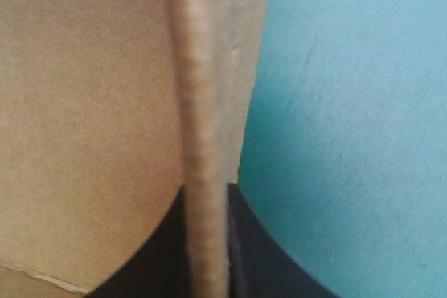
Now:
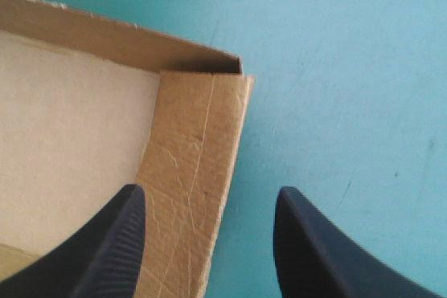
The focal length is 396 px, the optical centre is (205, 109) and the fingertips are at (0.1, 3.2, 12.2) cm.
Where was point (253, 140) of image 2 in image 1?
[355, 177]
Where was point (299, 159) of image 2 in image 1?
[413, 204]
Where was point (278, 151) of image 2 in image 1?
[387, 192]
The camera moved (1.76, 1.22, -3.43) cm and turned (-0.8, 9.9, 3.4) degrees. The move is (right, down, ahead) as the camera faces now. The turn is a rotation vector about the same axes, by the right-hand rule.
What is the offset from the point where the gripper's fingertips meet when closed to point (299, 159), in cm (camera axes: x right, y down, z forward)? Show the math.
Match in image 1: (413, 204)
Lens distortion: small
Without the rotation = (413, 204) rotated by (0.8, -9.9, -3.4) degrees = (336, 182)
Disparity in x = 336 − 299 = 37 px
Pixels from centre = 336 − 205 = 131 px
Depth = (focal length × move right − pixels from centre × move ahead) ÷ disparity = (396 × 1.76 − 131 × (-3.43)) ÷ 37 = (696.96 − (-449.33)) ÷ 37 = 1146.29 ÷ 37 = 31.0 cm
Right of the camera = (x − centre x) × depth ÷ focal length = (299 − 205) × 31.0 ÷ 396 = 7.4 cm
Down from the camera = (y − centre y) × depth ÷ focal length = (159 − 109) × 31.0 ÷ 396 = 3.9 cm
Offset = (right, down, depth) − fingertips = (7.4, 3.9, 31.0) − (0.1, 3.2, 12.2) = (7.3, 0.7, 18.8) cm
Would closing now pinch that exact spot? no
